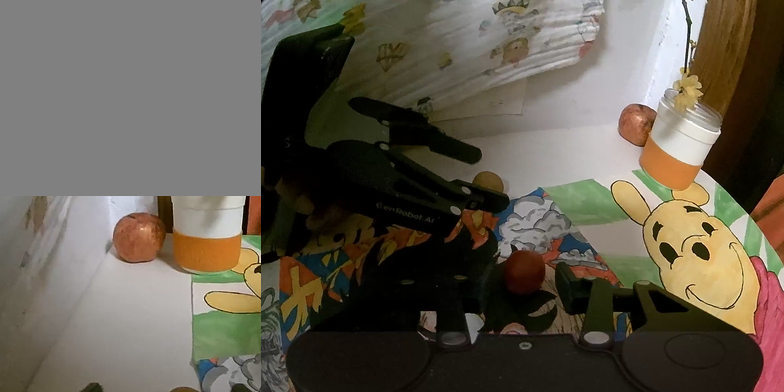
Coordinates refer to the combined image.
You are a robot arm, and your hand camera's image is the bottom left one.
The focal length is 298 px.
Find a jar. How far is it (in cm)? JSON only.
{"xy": [207, 223], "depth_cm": 28.9}
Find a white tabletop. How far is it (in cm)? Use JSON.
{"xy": [131, 327], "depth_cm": 24.4}
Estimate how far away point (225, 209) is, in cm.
28.2
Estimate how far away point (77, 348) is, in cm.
21.9
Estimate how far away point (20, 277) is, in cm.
13.4
